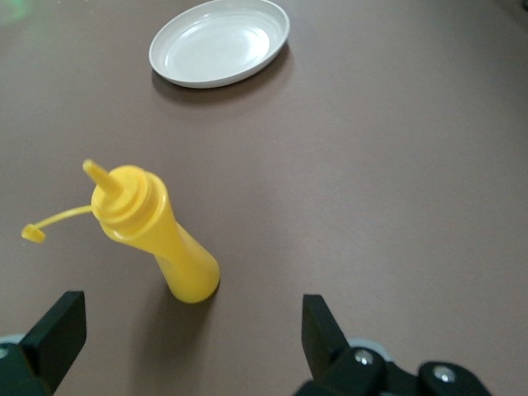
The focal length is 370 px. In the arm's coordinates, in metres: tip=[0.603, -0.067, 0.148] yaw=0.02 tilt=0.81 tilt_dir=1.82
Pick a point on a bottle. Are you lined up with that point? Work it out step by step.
Bottle: at (155, 231)
Spot straight below the gripper: (254, 366)
Gap right in the picture ≈ -0.035 m
Gap up in the picture ≈ 0.054 m
Picture right, in the arm's axes = (cos(yaw), sin(yaw)) = (cos(0.02), sin(0.02)) = (1.000, 0.020)
Picture up, in the arm's axes = (-sin(yaw), cos(yaw)) = (-0.020, 1.000)
Move = gap right * picture right + gap up * picture up = -0.035 * (1.000, 0.020) + 0.054 * (-0.020, 1.000) = (-0.036, 0.053) m
New position = tip + move = (0.603, -0.067) + (-0.036, 0.053) = (0.567, -0.014) m
Distance to move = sqrt((-0.036)^2 + 0.053^2) = 0.064 m
Lined up (within 0.02 m)? 0.064 >= 0.02, so no
